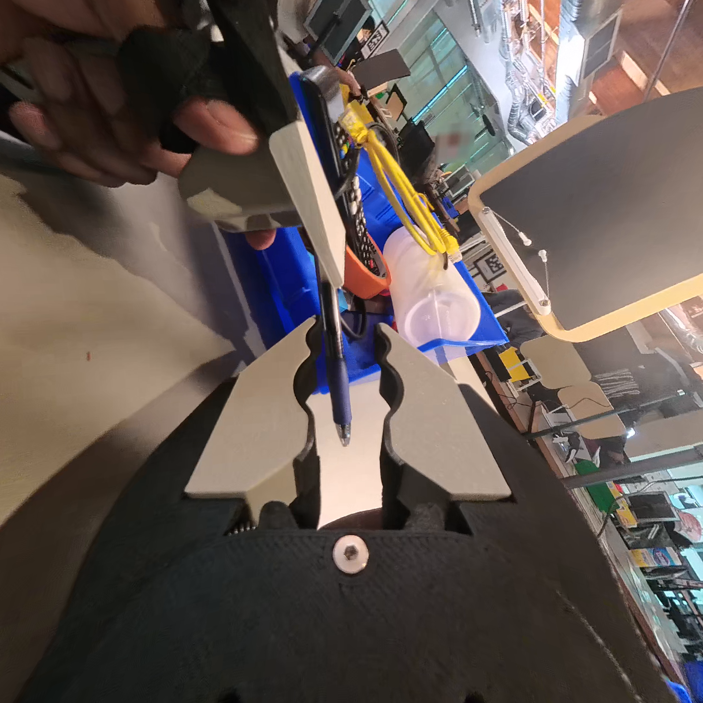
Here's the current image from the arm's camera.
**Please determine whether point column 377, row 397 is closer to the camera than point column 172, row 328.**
no

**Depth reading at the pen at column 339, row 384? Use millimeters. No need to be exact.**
151 mm

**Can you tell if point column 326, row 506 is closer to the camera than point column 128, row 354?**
no

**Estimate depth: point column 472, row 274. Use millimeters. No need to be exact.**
2790 mm

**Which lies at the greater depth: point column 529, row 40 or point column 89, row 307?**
point column 529, row 40

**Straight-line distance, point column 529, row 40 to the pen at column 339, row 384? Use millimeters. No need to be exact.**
7240 mm

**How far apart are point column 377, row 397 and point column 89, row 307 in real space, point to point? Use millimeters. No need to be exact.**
213 mm

